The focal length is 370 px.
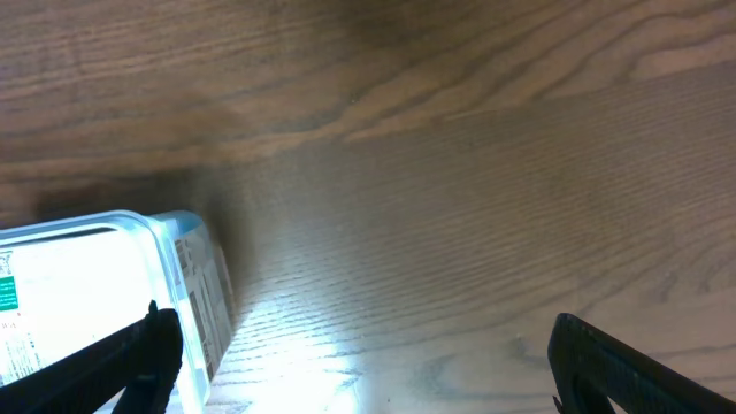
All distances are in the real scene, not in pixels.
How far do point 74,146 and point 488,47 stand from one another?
0.31 m

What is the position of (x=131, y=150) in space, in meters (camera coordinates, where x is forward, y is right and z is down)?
(0.266, -0.167, -0.040)

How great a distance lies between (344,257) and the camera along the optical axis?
0.926 ft

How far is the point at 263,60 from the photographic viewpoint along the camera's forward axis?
10.40 inches

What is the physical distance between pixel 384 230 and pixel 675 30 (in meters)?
0.27

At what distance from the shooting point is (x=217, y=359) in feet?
0.78

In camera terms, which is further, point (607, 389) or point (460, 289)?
point (460, 289)

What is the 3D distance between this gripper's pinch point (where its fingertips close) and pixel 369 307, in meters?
0.20

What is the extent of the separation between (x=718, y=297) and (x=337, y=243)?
31.4 centimetres

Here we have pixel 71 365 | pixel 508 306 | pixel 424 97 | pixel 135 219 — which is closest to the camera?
pixel 71 365

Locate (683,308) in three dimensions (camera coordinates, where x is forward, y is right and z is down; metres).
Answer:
(0.302, 0.261, 0.085)

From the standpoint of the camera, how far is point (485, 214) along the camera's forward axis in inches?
11.22

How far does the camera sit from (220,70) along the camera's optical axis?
263mm

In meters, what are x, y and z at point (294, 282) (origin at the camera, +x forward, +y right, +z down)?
(0.282, -0.053, 0.058)

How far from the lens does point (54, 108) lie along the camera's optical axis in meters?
0.26

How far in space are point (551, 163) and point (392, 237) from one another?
0.13m

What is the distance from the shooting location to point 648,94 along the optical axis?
28.2 centimetres

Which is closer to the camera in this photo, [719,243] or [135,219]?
[135,219]

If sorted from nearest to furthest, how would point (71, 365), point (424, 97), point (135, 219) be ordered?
point (71, 365)
point (135, 219)
point (424, 97)

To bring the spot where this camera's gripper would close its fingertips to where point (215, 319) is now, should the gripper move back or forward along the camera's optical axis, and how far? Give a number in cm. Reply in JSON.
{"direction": "forward", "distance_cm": 14.9}

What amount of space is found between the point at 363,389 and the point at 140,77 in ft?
0.94

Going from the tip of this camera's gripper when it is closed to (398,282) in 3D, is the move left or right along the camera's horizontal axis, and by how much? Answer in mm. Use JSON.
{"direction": "right", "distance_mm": 26}

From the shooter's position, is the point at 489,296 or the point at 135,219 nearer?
the point at 135,219

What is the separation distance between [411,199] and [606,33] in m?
0.19

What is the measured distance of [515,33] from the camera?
10.71 inches

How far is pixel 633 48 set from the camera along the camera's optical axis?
10.95 inches

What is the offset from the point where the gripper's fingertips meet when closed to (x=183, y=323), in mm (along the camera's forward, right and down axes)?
(104, -97, 29)
